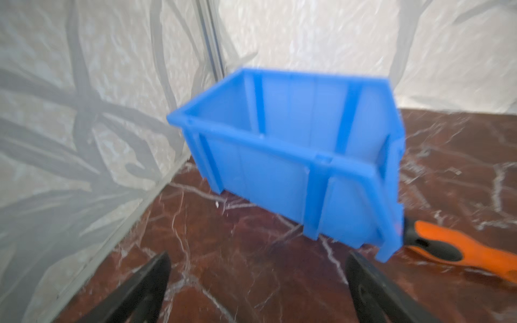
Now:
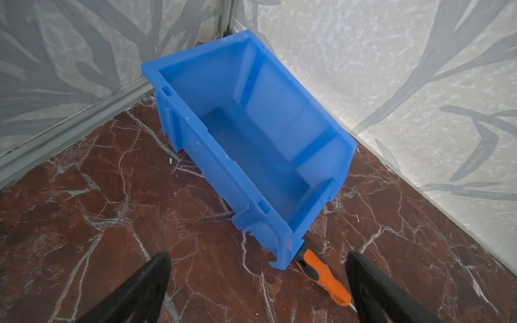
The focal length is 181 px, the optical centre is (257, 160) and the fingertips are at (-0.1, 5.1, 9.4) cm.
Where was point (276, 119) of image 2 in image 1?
[298, 118]
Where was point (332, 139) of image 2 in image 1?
[362, 89]
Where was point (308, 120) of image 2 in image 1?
[327, 91]
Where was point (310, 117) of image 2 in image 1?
[328, 87]
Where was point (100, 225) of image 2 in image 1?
[168, 294]
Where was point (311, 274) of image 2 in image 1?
[446, 253]
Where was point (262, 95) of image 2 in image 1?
[275, 106]
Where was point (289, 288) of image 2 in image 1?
[430, 292]
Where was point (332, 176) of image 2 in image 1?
[388, 132]
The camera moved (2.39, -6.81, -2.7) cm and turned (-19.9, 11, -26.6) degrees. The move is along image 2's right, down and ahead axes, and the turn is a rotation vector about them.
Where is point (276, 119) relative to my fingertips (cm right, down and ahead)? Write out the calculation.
Same point in image 1: (298, 118)
Lens distortion: small
Corrected for the turn = (298, 118) rotated by (19.9, -11, 26.6) degrees = (298, 67)
Shift in y = 67 − 119 = -52 px
Pixels from centre = 67 − 160 = -93 px
Depth = (focal length × move down − pixels from centre × move ahead) / shift = (181 × (-6.81) − (-93) × (-2.7)) / (-52) = (-1232.61 − 251.1) / (-52) = -1483.71 / (-52) = 28.5 cm
Right of the camera ≈ 2.9 cm
Down from the camera ≈ -6.0 cm
Offset = (right, down, depth) − fingertips = (2.9, -6.0, 28.5) − (-0.1, 5.1, 9.4) = (3.0, -11.1, 19.1) cm
Between the fingers? no
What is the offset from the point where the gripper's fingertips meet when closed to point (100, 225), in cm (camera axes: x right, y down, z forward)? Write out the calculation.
Same point in image 1: (168, 294)
Lens distortion: small
Corrected for the turn = (168, 294) rotated by (19.9, -11, 26.6) degrees = (99, 169)
Shift in y = 169 − 225 = -56 px
Pixels from centre = 169 − 160 = 9 px
Depth = (focal length × move down − pixels from centre × move ahead) / shift = (181 × (-6.81) − 9 × (-2.7)) / (-56) = (-1232.61 − (-24.3)) / (-56) = -1208.31 / (-56) = 21.6 cm
Right of the camera ≈ -18.8 cm
Down from the camera ≈ 7.3 cm
Offset = (right, down, depth) − fingertips = (-18.8, 7.3, 21.6) − (-0.1, 5.1, 9.4) = (-18.7, 2.2, 12.2) cm
Between the fingers? no
